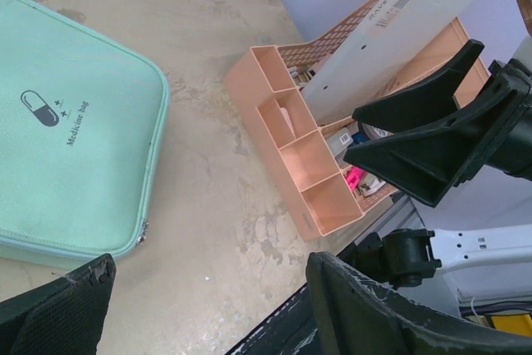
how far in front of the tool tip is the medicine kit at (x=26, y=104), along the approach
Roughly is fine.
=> 21 centimetres
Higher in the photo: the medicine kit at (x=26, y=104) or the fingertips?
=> The medicine kit at (x=26, y=104)
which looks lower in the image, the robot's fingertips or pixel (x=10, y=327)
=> Pixel (x=10, y=327)
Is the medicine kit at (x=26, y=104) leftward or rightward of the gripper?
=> Left
